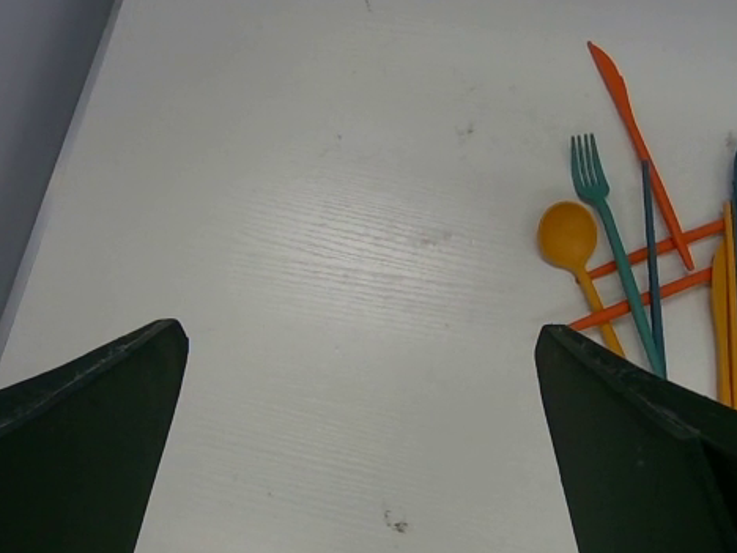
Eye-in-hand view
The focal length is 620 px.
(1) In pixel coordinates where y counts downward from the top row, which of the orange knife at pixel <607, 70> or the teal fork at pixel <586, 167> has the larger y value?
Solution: The teal fork
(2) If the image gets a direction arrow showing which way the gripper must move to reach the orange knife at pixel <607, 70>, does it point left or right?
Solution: Right
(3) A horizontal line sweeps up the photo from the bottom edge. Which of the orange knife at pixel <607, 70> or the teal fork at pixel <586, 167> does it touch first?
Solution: The teal fork
